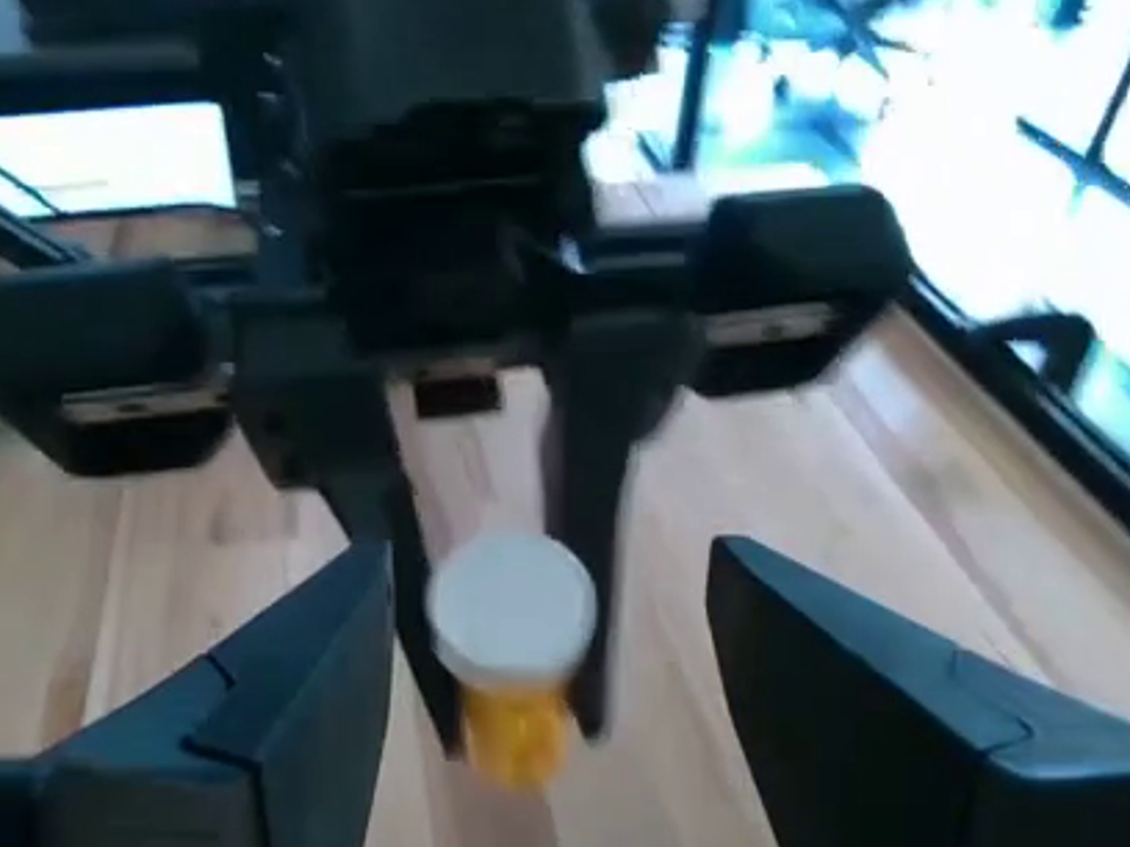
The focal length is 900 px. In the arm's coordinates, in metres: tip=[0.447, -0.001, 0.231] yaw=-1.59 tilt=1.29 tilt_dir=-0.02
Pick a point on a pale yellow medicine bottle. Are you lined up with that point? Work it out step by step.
Pale yellow medicine bottle: pixel (508, 596)
Where the gripper would land if it went straight down: (556, 690)
Gap right in the image ≈ -0.007 m
Gap up in the image ≈ 0.016 m
Image right, in the arm's axes = (cos(yaw), sin(yaw)) = (cos(-1.59), sin(-1.59)) = (-0.019, -1.000)
Image up, in the arm's axes = (-sin(yaw), cos(yaw)) = (1.000, -0.019)
Move = gap right * image right + gap up * image up = -0.007 * (-0.019, -1.000) + 0.016 * (1.000, -0.019) = (0.016, 0.007) m
Goal = tip + move = (0.447, -0.001) + (0.016, 0.007) = (0.463, 0.006) m
Distance to move = sqrt(0.016^2 + 0.007^2) = 0.017 m
Lined up (within 0.02 m)? 0.017 < 0.02, so yes
